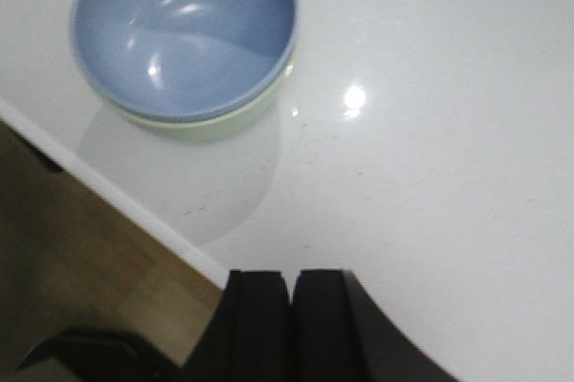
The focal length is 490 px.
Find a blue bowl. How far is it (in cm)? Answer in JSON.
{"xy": [182, 33], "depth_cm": 34.9}
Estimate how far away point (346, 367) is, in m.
0.082
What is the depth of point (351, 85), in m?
0.353
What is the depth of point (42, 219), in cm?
119.8
